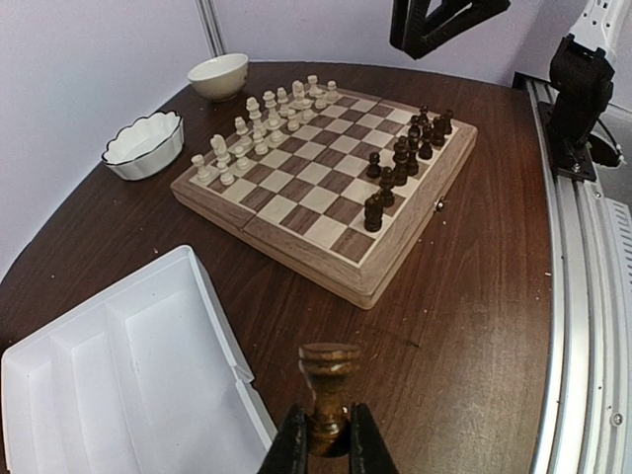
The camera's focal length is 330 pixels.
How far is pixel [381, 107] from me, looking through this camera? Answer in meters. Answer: 0.432 m
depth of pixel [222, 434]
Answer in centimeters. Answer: 22.1 cm
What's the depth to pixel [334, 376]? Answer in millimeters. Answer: 80 mm
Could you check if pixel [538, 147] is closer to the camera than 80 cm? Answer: yes
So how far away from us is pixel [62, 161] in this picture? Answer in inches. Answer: 17.8 in
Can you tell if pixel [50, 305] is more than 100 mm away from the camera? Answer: yes
